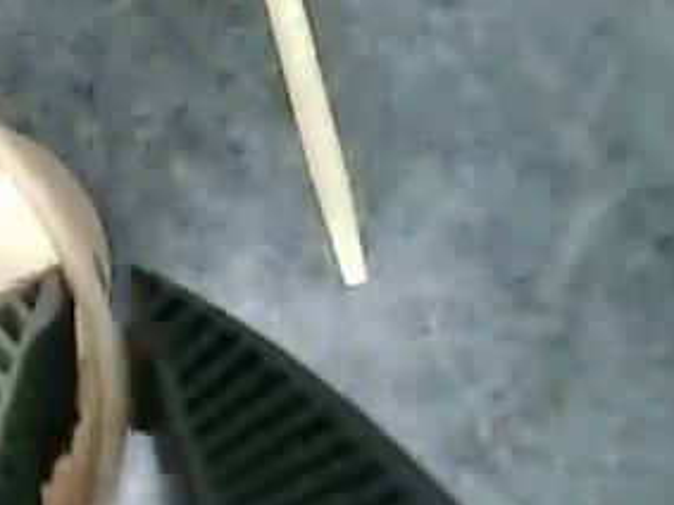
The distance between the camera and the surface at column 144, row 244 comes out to 18.0 cm.
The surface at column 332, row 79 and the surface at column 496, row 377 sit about 5.8 cm from each other.
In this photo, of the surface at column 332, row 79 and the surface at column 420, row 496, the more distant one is the surface at column 332, row 79.
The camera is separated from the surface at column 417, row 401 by 19.1 cm.
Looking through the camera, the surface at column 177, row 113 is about 17.7 cm away.
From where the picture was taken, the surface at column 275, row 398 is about 10.6 cm away.
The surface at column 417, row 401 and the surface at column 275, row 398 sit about 8.7 cm from each other.
